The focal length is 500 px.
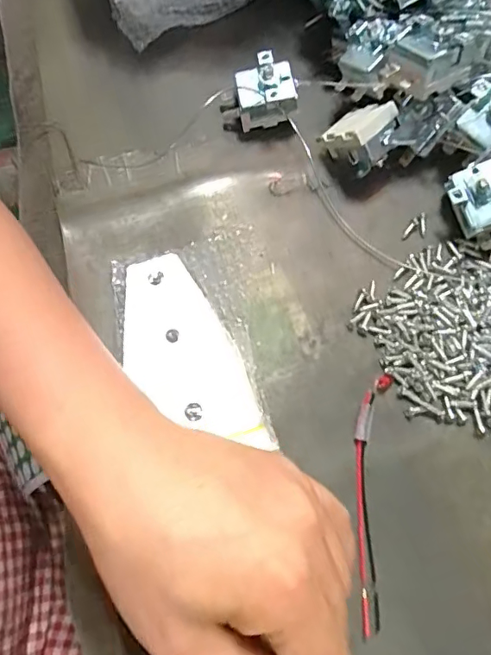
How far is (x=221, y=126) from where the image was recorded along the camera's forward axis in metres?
0.313

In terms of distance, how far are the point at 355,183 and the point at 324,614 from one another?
9.22 inches

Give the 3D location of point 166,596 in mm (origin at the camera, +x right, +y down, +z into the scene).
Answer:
(-25, 83, 155)

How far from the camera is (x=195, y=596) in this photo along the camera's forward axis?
0.153 meters

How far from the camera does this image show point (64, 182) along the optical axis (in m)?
0.292

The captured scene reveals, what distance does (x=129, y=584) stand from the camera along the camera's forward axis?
0.159 meters

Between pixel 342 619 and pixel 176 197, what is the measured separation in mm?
221

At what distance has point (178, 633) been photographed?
0.515 ft

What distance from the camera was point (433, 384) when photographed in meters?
0.267

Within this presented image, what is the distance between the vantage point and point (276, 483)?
177 millimetres

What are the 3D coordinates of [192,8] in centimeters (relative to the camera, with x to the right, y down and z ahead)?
(-3.6, -21.9, 33.1)

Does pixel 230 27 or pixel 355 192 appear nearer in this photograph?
pixel 355 192

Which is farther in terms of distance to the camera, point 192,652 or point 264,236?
point 264,236

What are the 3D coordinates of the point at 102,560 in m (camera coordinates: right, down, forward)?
(-0.047, 0.076, 0.164)

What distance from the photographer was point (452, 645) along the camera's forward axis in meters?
0.234

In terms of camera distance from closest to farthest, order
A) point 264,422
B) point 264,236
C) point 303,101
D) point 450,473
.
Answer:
1. point 264,422
2. point 450,473
3. point 264,236
4. point 303,101

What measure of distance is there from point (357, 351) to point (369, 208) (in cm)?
9.2

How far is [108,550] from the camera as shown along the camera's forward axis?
0.161m

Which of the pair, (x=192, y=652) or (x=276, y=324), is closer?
(x=192, y=652)

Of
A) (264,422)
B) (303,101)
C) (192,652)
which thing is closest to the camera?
(192,652)

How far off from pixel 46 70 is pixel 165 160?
0.117m

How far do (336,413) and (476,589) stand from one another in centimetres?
10.1

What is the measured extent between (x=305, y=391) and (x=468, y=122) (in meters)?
0.178
